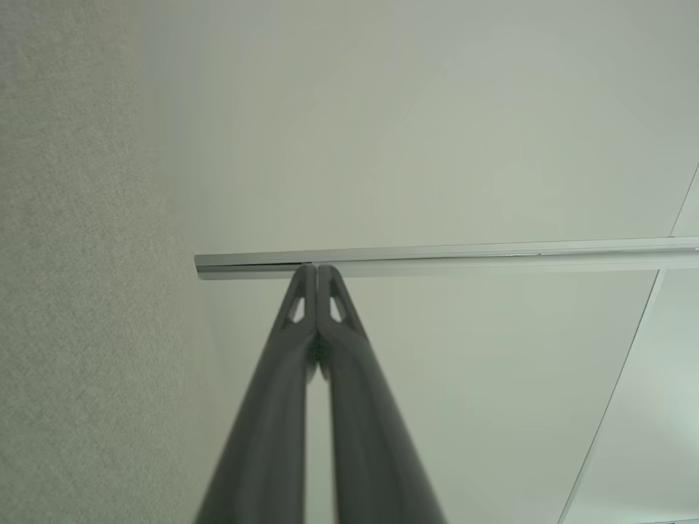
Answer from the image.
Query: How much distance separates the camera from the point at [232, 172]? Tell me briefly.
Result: 26.1 inches from the camera.
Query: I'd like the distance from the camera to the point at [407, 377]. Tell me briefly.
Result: Around 35.4 inches.
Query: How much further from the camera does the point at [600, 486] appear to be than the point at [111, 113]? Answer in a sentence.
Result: Depth difference is 30.6 inches.
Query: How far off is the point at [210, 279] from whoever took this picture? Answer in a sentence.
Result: That's 29.6 inches.
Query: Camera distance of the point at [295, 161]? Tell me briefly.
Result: Depth: 26.0 inches.
